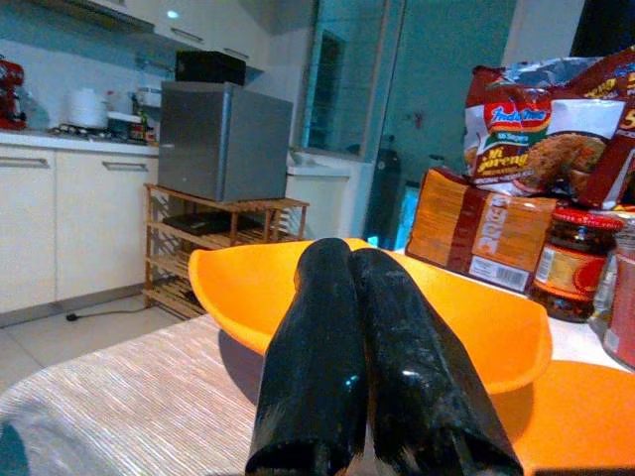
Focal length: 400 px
### Judging by depth only, is the spot at 370,265 nearer to the viewer than the spot at 260,248?
a) Yes
b) No
a

### What is the Euclidean distance between the spot at 520,319 and the spot at 370,265?
a) 19.1 centimetres
b) 11.4 centimetres
a

### Camera-wise, the spot at 520,319 or the spot at 554,186, which is closer?
a) the spot at 520,319
b) the spot at 554,186
a

### Given 40 centimetres, is the spot at 103,381 nearer the camera than that?
a) Yes
b) No
a

